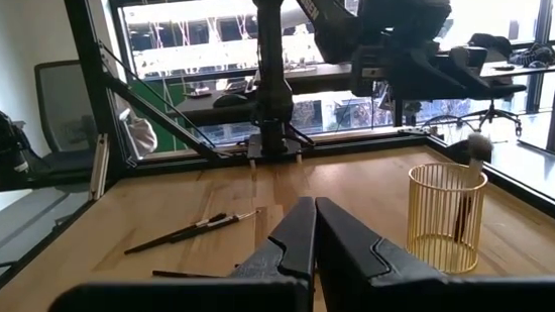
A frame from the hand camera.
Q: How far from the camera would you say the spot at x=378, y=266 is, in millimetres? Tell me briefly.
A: I'd say 62mm.
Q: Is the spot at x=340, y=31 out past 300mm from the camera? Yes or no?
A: Yes.
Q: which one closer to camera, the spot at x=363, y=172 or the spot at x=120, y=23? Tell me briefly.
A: Should be the spot at x=363, y=172.
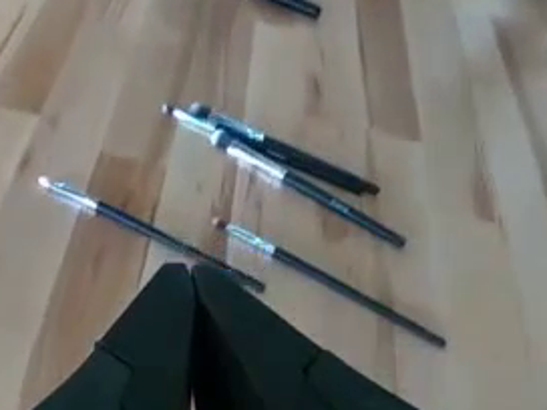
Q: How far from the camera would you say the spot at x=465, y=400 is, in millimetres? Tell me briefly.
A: I'd say 369mm.
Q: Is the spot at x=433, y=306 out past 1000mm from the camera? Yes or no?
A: No.
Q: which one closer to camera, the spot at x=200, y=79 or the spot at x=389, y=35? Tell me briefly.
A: Should be the spot at x=200, y=79.
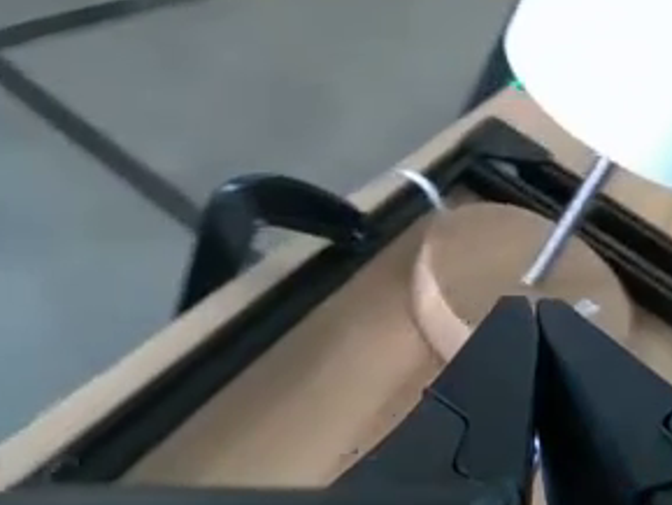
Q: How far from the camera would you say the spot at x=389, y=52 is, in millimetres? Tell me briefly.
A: I'd say 2313mm.
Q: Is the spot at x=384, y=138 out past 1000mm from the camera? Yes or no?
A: Yes.
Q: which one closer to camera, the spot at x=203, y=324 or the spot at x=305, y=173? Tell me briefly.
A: Should be the spot at x=203, y=324.
